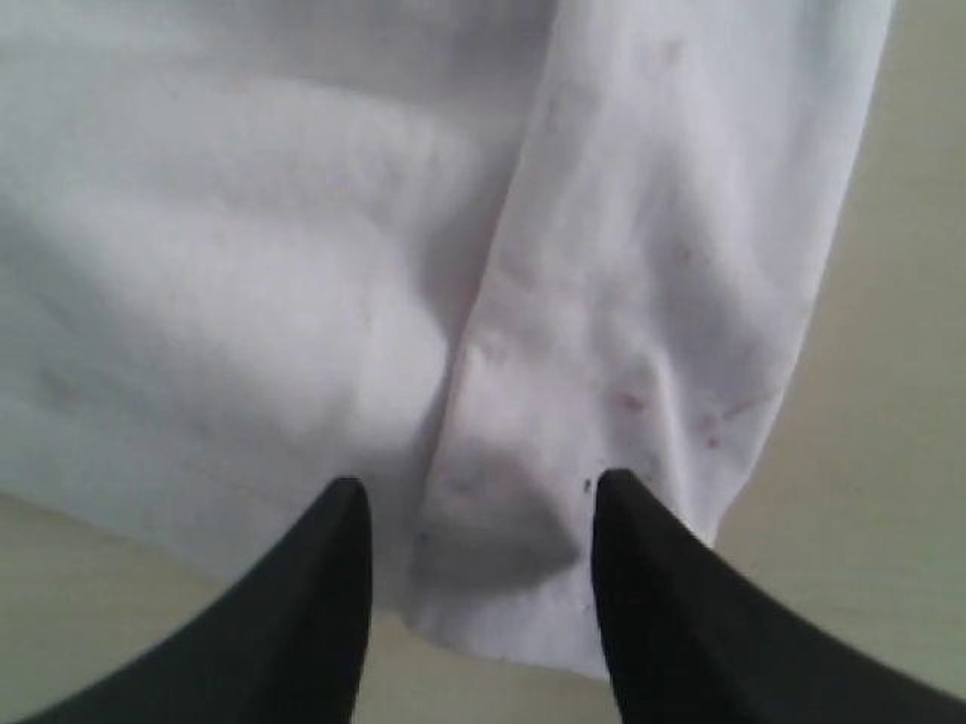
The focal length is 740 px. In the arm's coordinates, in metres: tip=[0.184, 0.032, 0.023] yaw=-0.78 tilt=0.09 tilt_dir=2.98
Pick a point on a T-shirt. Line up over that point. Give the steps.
T-shirt: at (513, 528)
Where the gripper would land: (496, 462)
Offset right in the image ≈ 0.003 m
Offset up in the image ≈ -0.013 m
Image right, in the arm's axes = (cos(yaw), sin(yaw)) = (cos(-0.78), sin(-0.78)) = (0.711, -0.703)
Image up, in the arm's axes = (-sin(yaw), cos(yaw)) = (0.703, 0.711)
Move = offset right · image right + offset up · image up = 0.003 · (0.711, -0.703) + (-0.013) · (0.703, 0.711) = (-0.007, -0.011) m
Goal = tip + move = (0.184, 0.032) + (-0.007, -0.011) = (0.177, 0.021) m
Distance to move = √((-0.007)² + (-0.011)²) = 0.013 m
Lined up before the move (within 0.02 m)? 0.013 < 0.02, so yes
